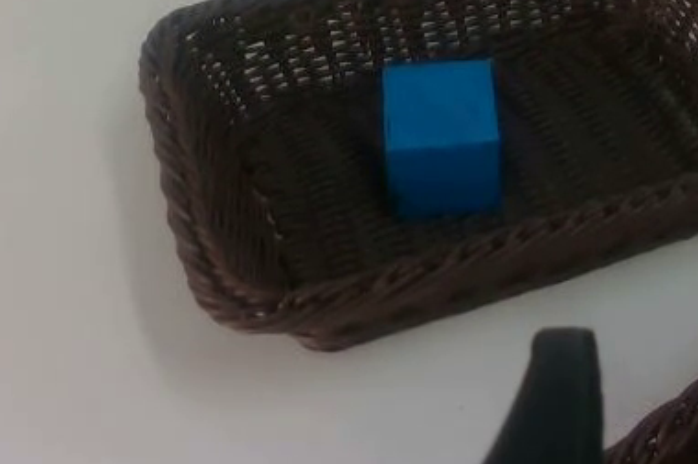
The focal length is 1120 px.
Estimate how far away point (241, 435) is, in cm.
45.9
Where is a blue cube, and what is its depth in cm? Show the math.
Pixel: (441, 136)
Edge pixels: (437, 63), (447, 215)
Size in pixels = sqrt((447 - 437)^2 + (215 - 63)^2) = 152 px
Real size: about 7.0 cm
Distance from the camera = focal length * real size / size in pixels = 1120 * 7.0 / 152 = 51.6 cm
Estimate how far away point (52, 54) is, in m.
0.612
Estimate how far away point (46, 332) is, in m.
0.491
